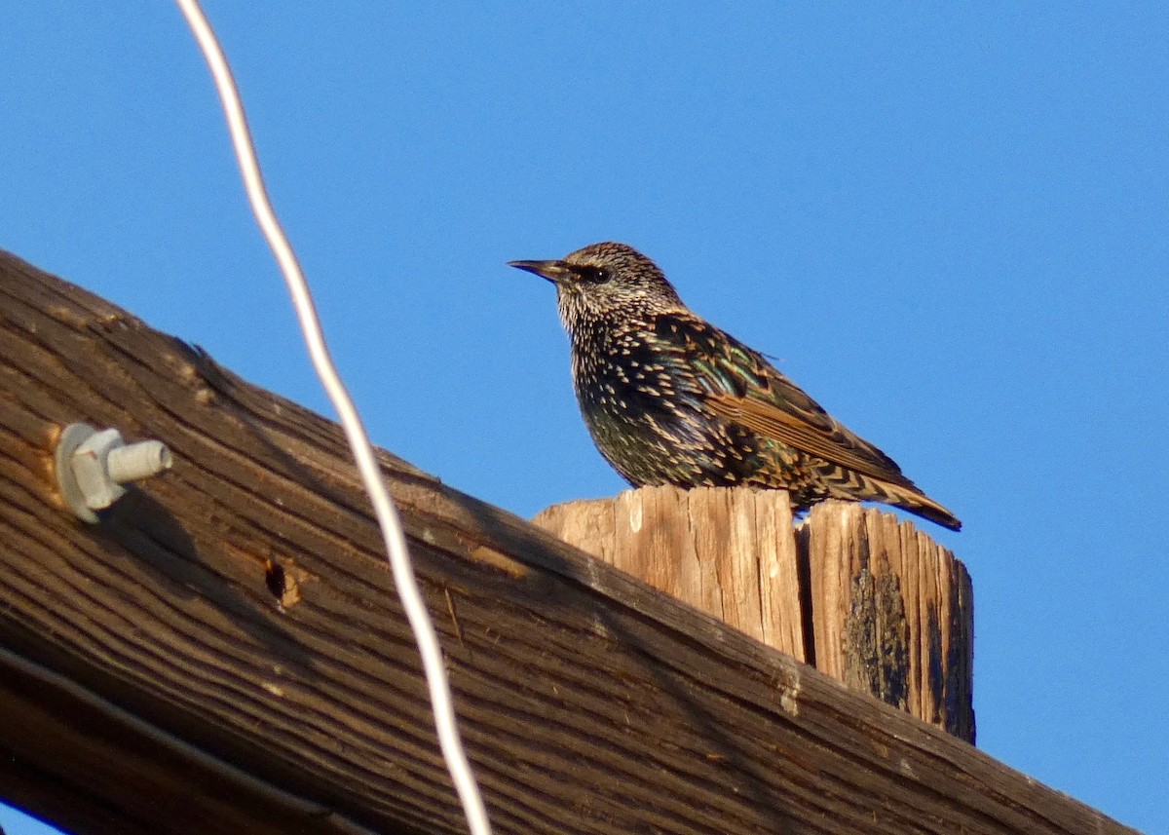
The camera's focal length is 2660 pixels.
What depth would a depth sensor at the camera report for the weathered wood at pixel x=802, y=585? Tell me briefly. Looks like 1.036 meters.
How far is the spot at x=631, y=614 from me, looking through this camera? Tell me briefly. 0.894 meters from the camera.
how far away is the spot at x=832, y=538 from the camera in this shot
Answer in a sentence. The depth is 1.054 meters.
